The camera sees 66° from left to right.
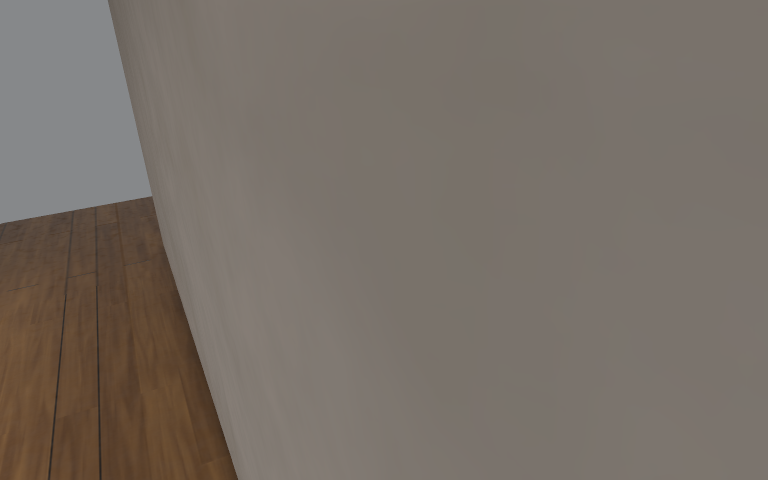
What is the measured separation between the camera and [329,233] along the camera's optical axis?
0.999 feet

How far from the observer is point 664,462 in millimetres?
122

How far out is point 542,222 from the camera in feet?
0.463

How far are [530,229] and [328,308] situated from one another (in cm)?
20.9

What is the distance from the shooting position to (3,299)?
2.706m

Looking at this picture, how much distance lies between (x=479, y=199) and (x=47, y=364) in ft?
7.935

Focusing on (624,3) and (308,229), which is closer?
(624,3)

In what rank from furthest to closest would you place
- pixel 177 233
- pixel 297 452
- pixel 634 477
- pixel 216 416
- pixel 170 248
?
pixel 170 248, pixel 216 416, pixel 177 233, pixel 297 452, pixel 634 477

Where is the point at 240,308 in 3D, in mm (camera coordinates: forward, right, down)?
(715, -175, 83)

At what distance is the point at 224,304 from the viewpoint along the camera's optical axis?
88.2cm

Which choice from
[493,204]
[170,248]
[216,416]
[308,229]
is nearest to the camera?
[493,204]

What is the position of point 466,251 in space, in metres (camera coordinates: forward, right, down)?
(0.178, 0.025, 0.003)

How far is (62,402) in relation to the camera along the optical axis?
1946mm

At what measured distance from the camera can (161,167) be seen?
5.435 feet

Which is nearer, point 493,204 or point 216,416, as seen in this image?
point 493,204

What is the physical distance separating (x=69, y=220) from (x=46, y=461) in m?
2.386

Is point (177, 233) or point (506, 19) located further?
point (177, 233)

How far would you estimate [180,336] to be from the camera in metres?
2.292

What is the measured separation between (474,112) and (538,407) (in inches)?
3.23

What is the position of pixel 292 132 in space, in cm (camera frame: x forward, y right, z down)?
(32.7, -5.1, -6.0)

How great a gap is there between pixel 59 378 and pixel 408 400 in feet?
7.231

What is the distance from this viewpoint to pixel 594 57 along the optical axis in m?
0.115

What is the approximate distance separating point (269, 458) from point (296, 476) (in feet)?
0.670
